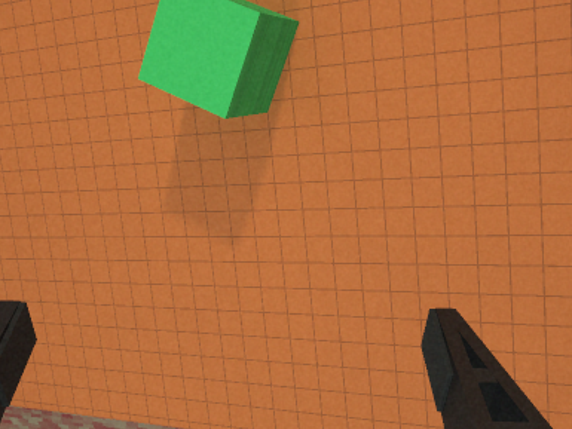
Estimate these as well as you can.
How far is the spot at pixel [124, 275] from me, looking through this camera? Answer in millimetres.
About 298 millimetres from the camera.
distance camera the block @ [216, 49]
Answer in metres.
0.213 metres, roughly.
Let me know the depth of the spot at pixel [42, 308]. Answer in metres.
Somewhere near 0.322 metres.
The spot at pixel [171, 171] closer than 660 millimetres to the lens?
Yes.
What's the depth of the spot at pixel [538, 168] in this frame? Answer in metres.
About 0.219 metres from the camera.
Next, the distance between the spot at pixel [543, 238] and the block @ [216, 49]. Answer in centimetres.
Roughly 13.6 centimetres in a straight line.
